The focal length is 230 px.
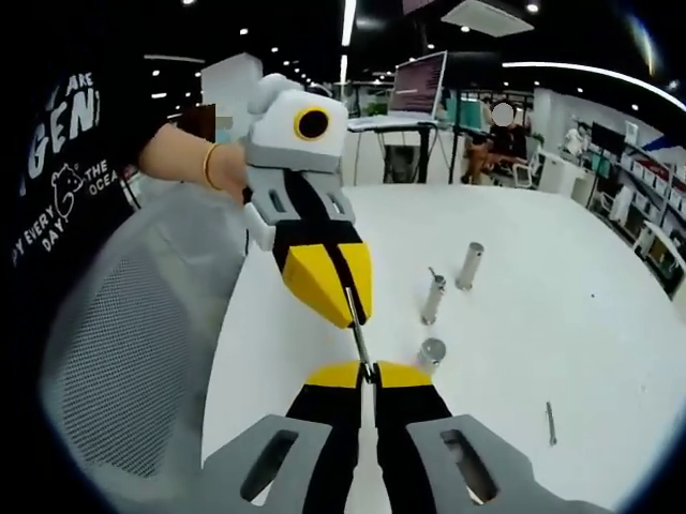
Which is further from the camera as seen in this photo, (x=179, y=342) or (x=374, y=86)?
(x=374, y=86)

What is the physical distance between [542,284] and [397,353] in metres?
0.270

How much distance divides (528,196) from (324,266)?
2.579 feet

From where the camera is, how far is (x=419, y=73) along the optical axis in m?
0.538

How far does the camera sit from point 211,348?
0.249 metres

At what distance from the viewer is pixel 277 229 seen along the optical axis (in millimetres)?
122

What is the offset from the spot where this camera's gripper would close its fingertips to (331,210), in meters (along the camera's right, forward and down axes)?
(-0.022, 0.027, -0.097)

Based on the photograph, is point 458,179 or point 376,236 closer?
point 376,236

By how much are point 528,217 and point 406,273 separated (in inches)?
16.45

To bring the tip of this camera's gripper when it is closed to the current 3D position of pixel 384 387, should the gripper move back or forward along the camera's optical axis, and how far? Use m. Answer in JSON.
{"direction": "back", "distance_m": 0.040}

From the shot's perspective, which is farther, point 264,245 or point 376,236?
point 376,236

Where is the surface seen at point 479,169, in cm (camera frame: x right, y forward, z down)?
(124.9, 195.1, -93.9)

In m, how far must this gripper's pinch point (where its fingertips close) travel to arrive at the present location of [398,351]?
0.100

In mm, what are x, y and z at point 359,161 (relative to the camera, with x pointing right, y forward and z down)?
(20, 1943, -919)

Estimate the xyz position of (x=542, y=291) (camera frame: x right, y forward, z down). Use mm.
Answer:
(284, 261, 47)

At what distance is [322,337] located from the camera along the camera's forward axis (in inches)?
9.01

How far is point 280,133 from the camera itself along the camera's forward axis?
0.133 meters

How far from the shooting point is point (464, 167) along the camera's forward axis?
2.028 metres

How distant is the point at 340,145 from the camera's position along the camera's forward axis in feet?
0.535

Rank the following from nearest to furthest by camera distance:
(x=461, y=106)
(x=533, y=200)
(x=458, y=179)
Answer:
(x=533, y=200) < (x=461, y=106) < (x=458, y=179)

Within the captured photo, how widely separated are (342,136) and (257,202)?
0.085 meters

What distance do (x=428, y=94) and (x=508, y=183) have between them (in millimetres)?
2014

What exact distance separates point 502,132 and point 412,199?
2117mm

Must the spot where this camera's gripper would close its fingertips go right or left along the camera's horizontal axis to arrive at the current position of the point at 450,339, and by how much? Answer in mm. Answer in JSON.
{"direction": "right", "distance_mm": 96}

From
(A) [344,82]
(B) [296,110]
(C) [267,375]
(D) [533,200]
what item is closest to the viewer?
(B) [296,110]

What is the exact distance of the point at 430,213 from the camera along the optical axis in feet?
1.465

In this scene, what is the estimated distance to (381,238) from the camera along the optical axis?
1.237 feet
